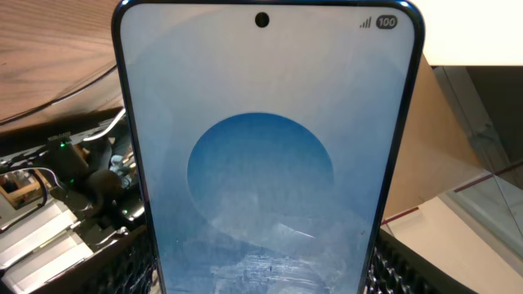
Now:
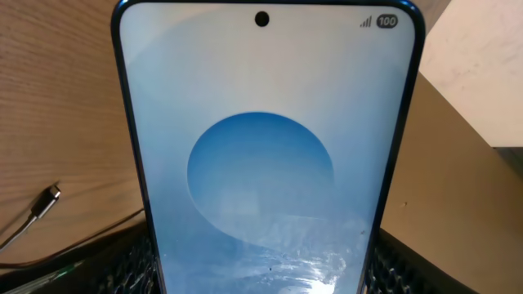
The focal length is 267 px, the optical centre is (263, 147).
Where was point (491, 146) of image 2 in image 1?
[429, 64]
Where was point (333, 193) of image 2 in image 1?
moved
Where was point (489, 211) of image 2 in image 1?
[413, 124]
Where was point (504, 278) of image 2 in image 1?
[409, 178]
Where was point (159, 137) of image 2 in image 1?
moved
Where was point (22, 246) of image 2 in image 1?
out of view
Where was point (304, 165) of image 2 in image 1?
moved
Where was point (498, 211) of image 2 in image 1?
[419, 124]
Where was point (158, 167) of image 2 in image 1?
moved
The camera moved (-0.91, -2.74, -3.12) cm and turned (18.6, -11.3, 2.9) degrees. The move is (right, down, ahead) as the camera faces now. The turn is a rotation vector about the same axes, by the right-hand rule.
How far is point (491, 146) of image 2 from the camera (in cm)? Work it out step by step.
In image 1: (429, 64)
Lens distortion: small
Corrected for the turn = (429, 64) rotated by (-18.6, 11.3, -2.9) degrees = (498, 137)
Parallax in y = 137 - 146 = -9 px, too small to triangulate
Depth by eye ~ 76.9 cm
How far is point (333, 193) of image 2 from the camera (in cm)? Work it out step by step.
In image 1: it moved, so can't triangulate
Depth by eye ~ 7.8 cm
